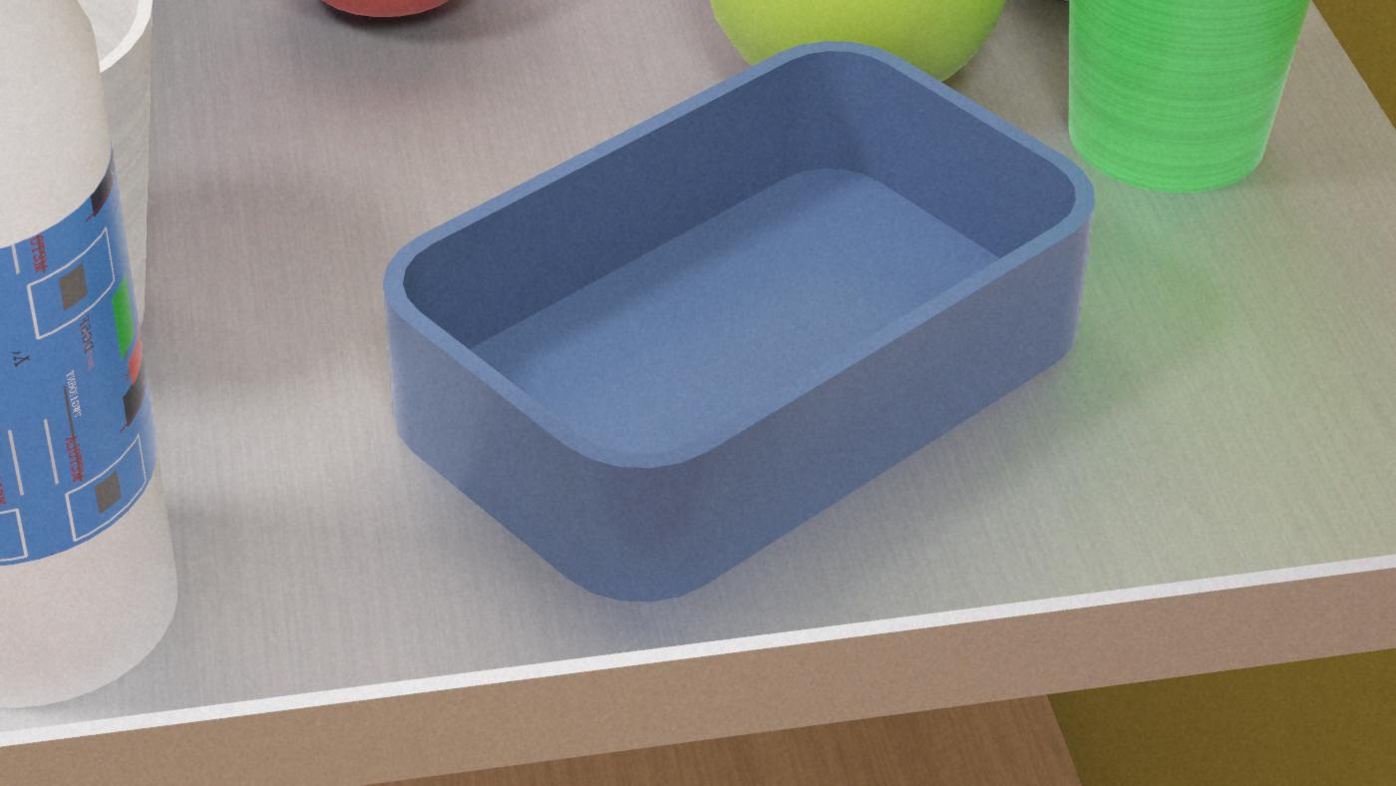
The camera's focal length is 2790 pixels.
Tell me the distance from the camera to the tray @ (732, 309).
66.1 centimeters.
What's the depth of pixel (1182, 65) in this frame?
67.4 centimeters.
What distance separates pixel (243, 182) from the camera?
70.2 centimeters.
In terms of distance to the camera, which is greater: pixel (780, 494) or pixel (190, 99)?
Pixel (190, 99).
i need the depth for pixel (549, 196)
64.1 centimeters.
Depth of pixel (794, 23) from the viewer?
69.0 centimeters.
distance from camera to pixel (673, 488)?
57.2 centimeters.
